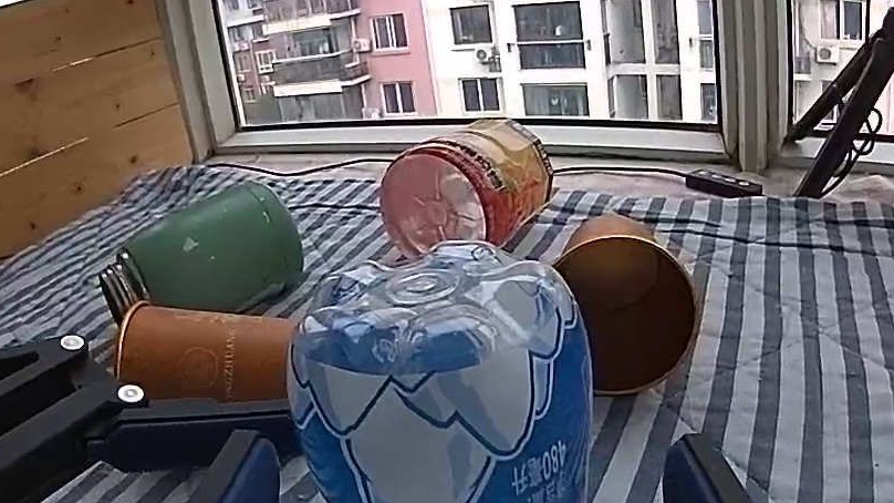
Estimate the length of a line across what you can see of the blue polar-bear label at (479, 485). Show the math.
Physical size ≈ 5.7 cm
Edge pixels: (320, 489), (587, 483)
Size in pixels = √((587 − 320)² + (489 − 483)²) = 267 px
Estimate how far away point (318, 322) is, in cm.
13.8
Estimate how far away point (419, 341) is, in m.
0.12
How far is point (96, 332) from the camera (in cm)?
42.6
